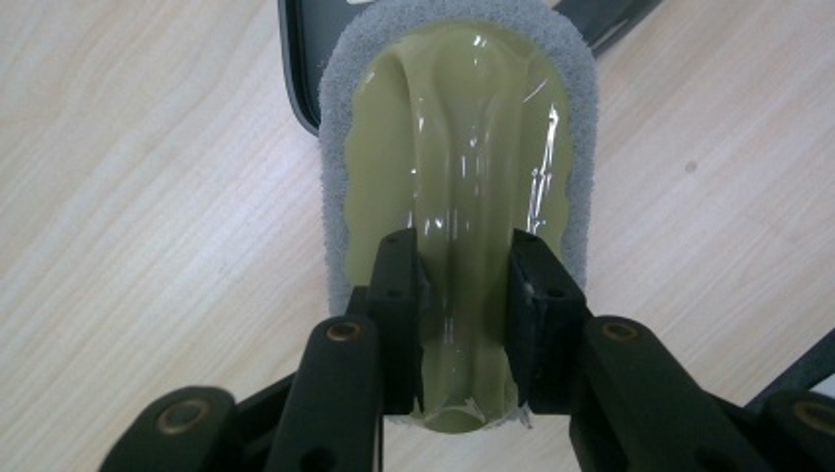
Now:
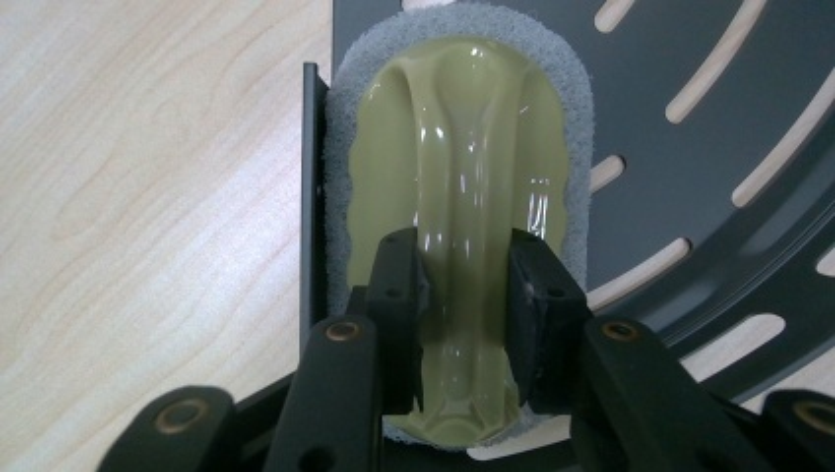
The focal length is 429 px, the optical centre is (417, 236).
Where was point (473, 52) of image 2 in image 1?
moved
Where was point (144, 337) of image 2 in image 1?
[160, 86]
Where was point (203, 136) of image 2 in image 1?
out of view
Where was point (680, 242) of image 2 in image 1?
out of view
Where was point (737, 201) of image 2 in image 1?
out of view
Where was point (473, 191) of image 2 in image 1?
moved
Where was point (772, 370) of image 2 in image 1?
[614, 37]
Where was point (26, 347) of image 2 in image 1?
[69, 99]
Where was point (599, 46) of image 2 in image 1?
out of view
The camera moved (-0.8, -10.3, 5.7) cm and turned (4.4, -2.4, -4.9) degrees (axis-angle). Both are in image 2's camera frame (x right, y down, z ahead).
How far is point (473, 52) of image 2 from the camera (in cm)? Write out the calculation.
In image 1: it moved, so can't triangulate
Depth ≈ 9.1 cm
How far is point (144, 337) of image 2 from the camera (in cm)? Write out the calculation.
In image 1: (160, 86)
Lens distortion: small
Without the rotation = (160, 86) rotated by (-4.4, 2.4, 4.9) degrees = (201, 106)
Shift in y = 106 - 337 = -231 px
Pixels from centre = 106 - 236 = -130 px
Depth = (focal length × move down - pixels from centre × move ahead) / shift = (429 × (-10.3) - (-130) × 5.7) / (-231) = (-4418.7 - (-741)) / (-231) = -3677.7 / (-231) = 15.9 cm
